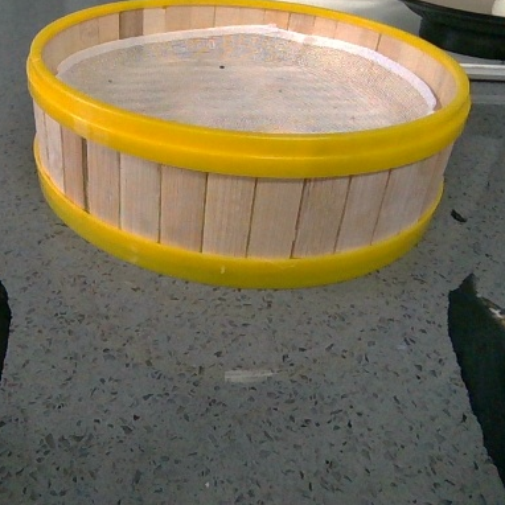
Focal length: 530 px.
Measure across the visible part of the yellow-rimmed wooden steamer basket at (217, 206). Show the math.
Real size ~ 17.8 cm
Edges: (36, 125), (447, 159)
Size in pixels = sqrt((447 - 36)**2 + (159 - 125)**2) = 412 px
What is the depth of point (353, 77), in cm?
33.6
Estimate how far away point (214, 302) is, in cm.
20.6
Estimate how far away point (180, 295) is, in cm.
20.8
